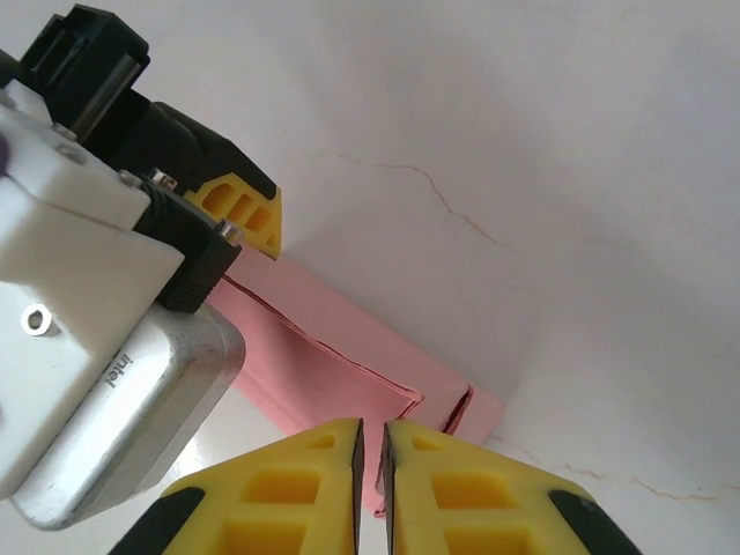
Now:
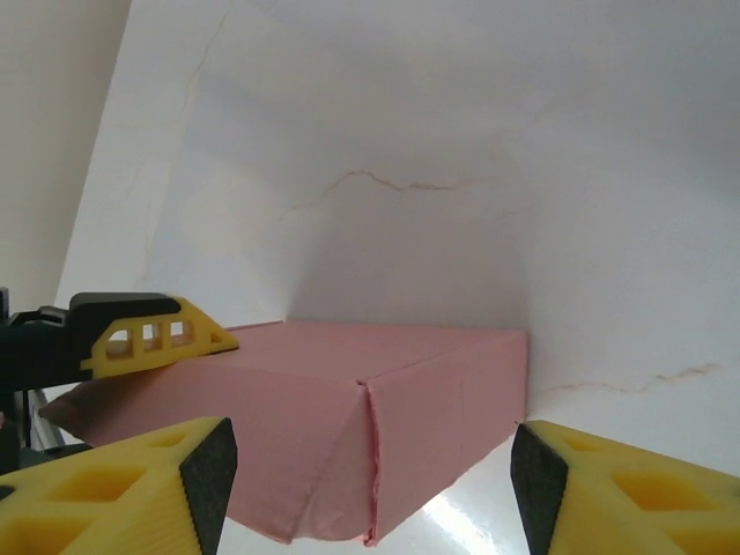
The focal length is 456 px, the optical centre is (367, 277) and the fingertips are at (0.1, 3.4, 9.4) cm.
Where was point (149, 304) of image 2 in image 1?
[261, 179]
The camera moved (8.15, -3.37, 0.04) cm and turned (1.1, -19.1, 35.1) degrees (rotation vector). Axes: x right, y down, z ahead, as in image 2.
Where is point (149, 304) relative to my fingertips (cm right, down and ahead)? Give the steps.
Match in image 1: (261, 179)
Lens distortion: small
With the camera's turn undone = (261, 179) rotated by (-1.1, 19.1, -35.1) degrees = (373, 222)
Shift in x = 373 - 149 = 224 px
Pixels from centre = 373 - 367 = 6 px
Depth = (focal length * move right - pixels from centre * move ahead) / shift = (456 * 8.15 - 6 * 0.04) / 224 = (3716.4 - 0.24) / 224 = 3716.16 / 224 = 16.6 cm
Right of the camera = (x - centre x) * depth / focal length = (149 - 367) * 16.6 / 456 = -7.9 cm
Down from the camera = (y - centre y) * depth / focal length = (304 - 277) * 16.6 / 456 = 1.0 cm
From the fingertips = (right, down, depth) - fingertips = (-7.9, 1.0, 16.6) - (0.1, 3.4, 9.4) = (-8.0, -2.4, 7.2) cm
Between the fingers? no
